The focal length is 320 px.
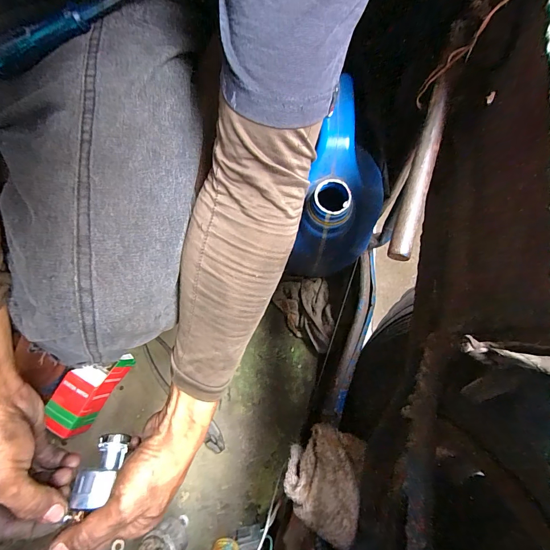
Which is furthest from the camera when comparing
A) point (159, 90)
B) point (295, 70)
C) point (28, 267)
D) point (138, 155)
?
point (159, 90)

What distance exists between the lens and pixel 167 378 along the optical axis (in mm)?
627

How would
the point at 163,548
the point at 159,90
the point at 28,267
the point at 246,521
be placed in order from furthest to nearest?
the point at 246,521 → the point at 163,548 → the point at 159,90 → the point at 28,267

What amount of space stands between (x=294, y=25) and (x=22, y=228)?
0.238 metres

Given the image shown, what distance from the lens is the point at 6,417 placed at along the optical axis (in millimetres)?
256

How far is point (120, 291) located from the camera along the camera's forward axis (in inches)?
9.59

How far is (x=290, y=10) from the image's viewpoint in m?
0.179

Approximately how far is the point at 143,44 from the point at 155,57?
1.9 cm

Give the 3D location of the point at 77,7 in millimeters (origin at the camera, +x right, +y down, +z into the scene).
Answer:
(-169, -229, 277)

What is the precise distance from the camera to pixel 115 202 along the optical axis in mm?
243

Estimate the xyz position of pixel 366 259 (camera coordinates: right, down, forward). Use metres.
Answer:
(0.138, -0.024, 0.487)

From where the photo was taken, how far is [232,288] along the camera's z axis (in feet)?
0.869

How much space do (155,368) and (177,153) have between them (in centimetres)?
47.8

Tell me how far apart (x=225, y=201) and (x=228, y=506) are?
0.572 meters

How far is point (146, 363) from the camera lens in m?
0.640

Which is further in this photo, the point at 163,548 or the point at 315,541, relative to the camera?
the point at 163,548

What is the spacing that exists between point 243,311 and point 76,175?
0.539 feet

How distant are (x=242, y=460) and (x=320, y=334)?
0.274 meters

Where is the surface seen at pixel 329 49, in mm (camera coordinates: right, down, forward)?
(34, -140, 200)

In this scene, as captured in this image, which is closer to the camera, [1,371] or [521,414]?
[521,414]

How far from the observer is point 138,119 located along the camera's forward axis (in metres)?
0.265

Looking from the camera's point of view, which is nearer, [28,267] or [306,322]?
[28,267]

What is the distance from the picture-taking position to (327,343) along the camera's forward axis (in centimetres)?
58.1
